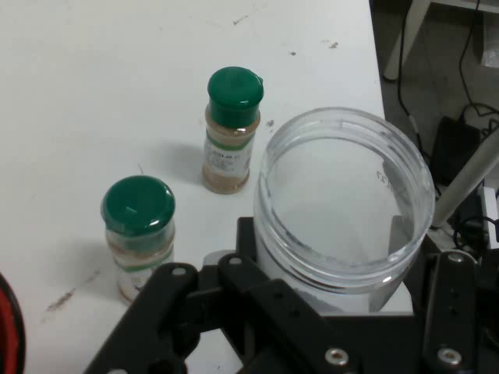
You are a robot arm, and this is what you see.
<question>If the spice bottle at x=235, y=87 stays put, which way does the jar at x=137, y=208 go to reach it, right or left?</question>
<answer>right</answer>
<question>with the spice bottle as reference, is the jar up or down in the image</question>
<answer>down</answer>
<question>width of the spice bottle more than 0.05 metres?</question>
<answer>no</answer>
